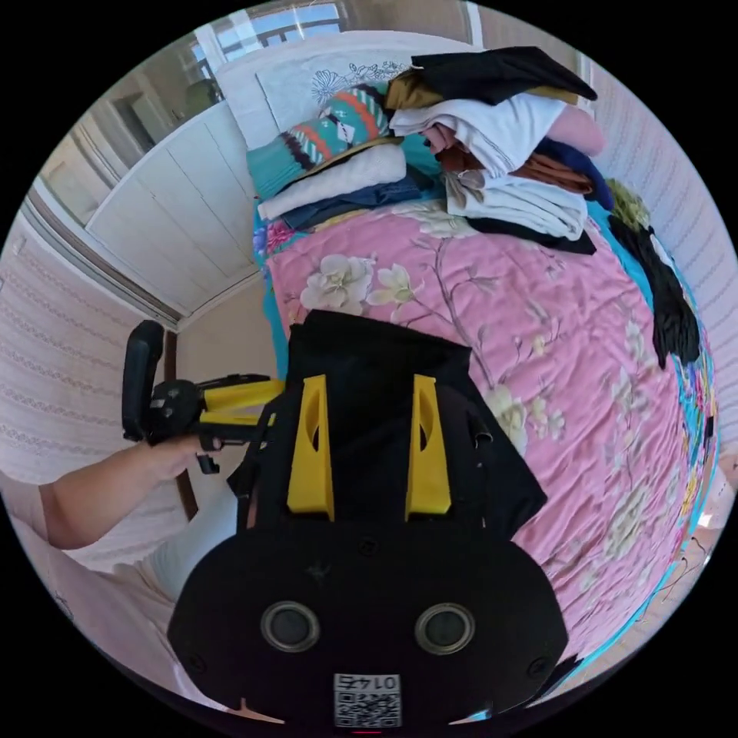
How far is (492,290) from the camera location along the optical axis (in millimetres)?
302

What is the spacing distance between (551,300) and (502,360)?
163mm

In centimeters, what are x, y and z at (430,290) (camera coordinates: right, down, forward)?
(9.2, -13.6, 31.6)

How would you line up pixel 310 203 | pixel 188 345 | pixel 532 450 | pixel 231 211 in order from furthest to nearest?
pixel 188 345 → pixel 231 211 → pixel 310 203 → pixel 532 450

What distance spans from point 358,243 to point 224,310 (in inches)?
45.42

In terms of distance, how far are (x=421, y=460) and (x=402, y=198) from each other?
54.8 centimetres

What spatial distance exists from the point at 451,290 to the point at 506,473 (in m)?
0.28

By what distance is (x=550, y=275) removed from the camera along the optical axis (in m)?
0.29

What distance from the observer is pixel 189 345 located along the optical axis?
1.08 m

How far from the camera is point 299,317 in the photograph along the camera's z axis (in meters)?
0.34

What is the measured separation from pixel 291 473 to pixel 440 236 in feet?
1.44

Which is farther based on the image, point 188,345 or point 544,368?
point 188,345

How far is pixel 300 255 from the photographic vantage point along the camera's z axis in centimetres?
37.4

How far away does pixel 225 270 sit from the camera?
99.1 cm

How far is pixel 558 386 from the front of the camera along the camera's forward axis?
0.812 feet

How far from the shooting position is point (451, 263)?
326mm

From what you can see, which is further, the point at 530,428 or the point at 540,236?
the point at 540,236

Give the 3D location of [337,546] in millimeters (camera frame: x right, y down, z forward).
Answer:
(-9, 42, 44)

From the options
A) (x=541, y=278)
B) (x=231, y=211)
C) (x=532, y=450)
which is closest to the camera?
(x=532, y=450)

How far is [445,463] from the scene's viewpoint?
0.07m

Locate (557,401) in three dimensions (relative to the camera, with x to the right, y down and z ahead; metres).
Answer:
(0.269, 0.035, 0.242)

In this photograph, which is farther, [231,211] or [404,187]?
[231,211]

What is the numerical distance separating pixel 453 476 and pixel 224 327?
1370 mm
